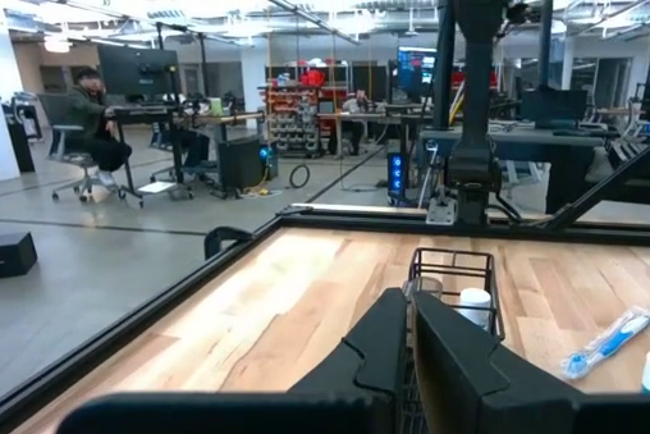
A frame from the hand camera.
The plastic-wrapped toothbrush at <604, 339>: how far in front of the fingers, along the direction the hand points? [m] 0.261 m
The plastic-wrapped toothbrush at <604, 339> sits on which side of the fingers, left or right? Right
